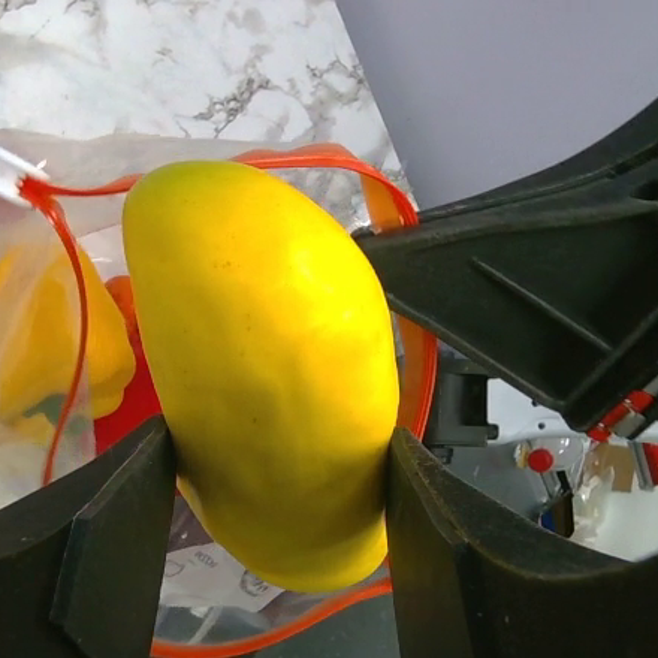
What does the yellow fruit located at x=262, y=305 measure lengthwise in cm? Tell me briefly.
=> From one end to the other, the yellow fruit located at x=262, y=305 is roughly 10.4 cm.
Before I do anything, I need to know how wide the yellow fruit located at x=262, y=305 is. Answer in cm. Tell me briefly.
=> The yellow fruit located at x=262, y=305 has a width of 5.2 cm.
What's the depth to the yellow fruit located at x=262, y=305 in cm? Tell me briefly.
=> The distance between the lens and the yellow fruit located at x=262, y=305 is 11.1 cm.
